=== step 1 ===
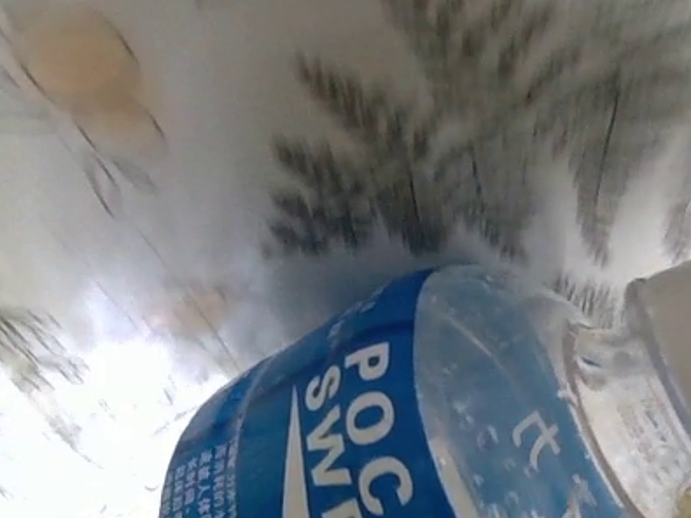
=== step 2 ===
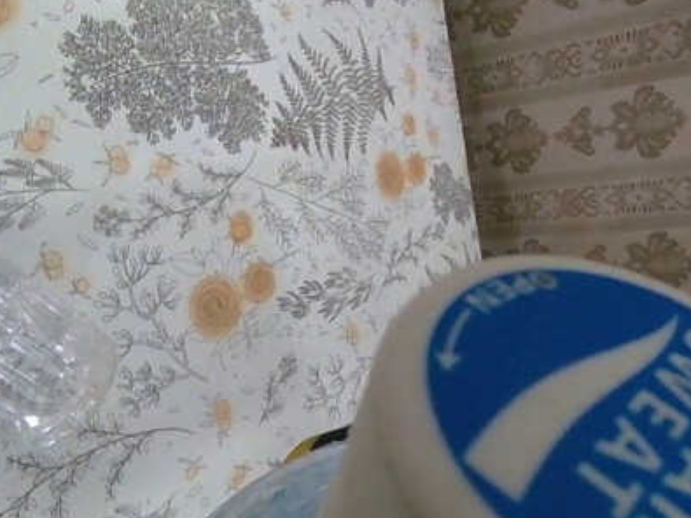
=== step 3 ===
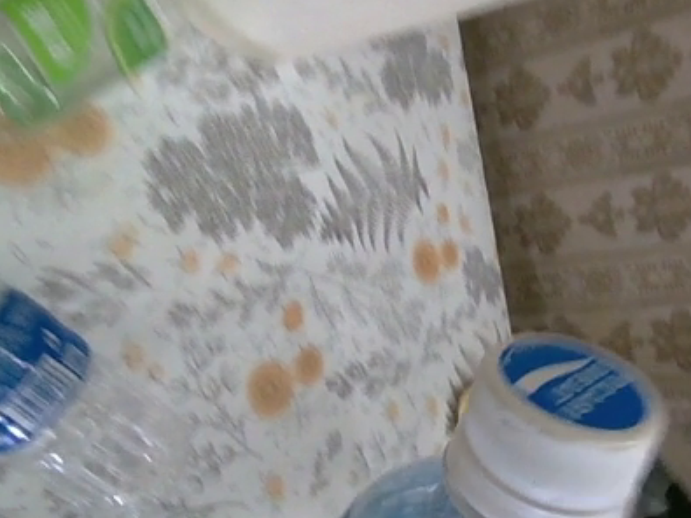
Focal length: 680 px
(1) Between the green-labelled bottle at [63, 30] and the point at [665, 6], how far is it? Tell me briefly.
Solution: Approximately 21.8 inches.
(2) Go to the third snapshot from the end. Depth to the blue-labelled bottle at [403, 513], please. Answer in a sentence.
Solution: The depth is 2.5 inches.
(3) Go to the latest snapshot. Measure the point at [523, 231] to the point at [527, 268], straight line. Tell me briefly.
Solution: Straight line: 1.7 inches.
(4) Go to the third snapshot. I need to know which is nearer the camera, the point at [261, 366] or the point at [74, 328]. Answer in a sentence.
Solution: The point at [74, 328] sits closer.
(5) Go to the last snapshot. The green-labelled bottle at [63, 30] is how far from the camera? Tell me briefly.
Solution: Maybe 12.9 inches.
